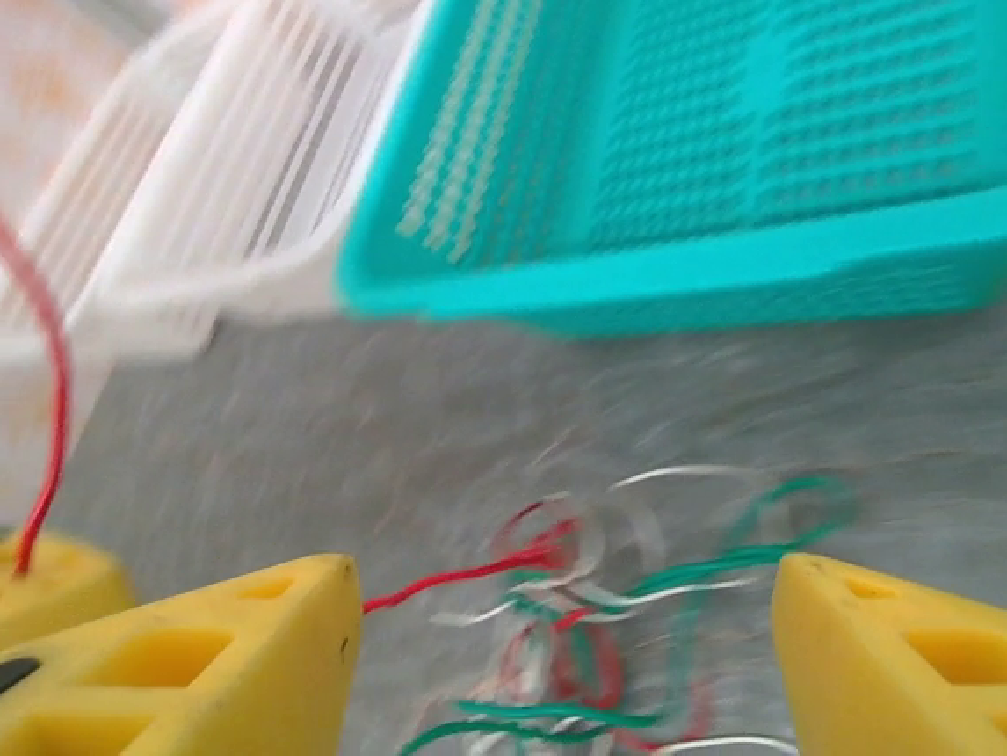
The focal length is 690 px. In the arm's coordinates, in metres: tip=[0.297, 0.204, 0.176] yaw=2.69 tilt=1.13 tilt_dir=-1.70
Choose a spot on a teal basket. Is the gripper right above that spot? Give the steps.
Teal basket: pixel (668, 122)
Spot straight below the gripper: (868, 685)
Offset right in the image ≈ -0.036 m
Offset up in the image ≈ 0.264 m
Image right, in the arm's axes = (cos(yaw), sin(yaw)) = (cos(2.69), sin(2.69)) = (-0.900, 0.436)
Image up, in the arm's axes = (-sin(yaw), cos(yaw)) = (-0.436, -0.900)
Move = offset right × image right + offset up × image up = -0.036 × (-0.900, 0.436) + 0.264 × (-0.436, -0.900) = (-0.083, -0.253) m
Target = tip + move = (0.297, 0.204) + (-0.083, -0.253) = (0.214, -0.049) m
Distance to move = √((-0.083)² + (-0.253)²) = 0.266 m
Lined up (within 0.02 m)? 0.266 ≥ 0.02, so no
